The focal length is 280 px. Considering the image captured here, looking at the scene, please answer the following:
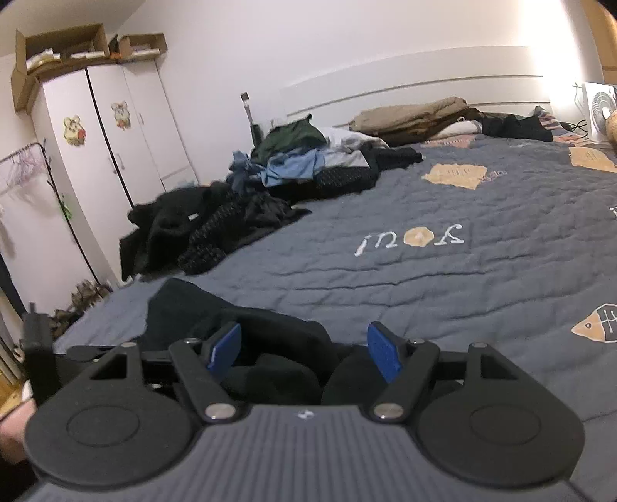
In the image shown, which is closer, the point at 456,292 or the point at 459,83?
the point at 456,292

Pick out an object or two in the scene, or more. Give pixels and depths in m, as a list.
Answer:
- white wardrobe (116,155): 1.771 m

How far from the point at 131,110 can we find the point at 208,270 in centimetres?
213.5

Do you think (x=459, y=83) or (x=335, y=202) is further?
(x=459, y=83)

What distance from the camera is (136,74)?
182.8 cm

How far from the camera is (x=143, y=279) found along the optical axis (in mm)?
743

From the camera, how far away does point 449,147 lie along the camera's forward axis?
1.017 meters

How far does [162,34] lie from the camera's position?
1.786 metres

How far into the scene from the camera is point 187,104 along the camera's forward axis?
2147mm

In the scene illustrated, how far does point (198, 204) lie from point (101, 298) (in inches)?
72.03

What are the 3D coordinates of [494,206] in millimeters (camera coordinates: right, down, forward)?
(399, -113, 503)

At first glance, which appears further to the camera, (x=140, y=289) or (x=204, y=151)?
(x=204, y=151)

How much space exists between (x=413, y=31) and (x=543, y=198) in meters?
1.468

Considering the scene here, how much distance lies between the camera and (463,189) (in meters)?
0.638

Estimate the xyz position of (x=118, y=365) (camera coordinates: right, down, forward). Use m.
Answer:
(-0.060, 0.034, 0.073)

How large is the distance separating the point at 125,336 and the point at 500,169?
1.058m

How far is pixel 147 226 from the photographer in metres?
0.756

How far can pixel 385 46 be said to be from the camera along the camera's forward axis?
4.459 ft
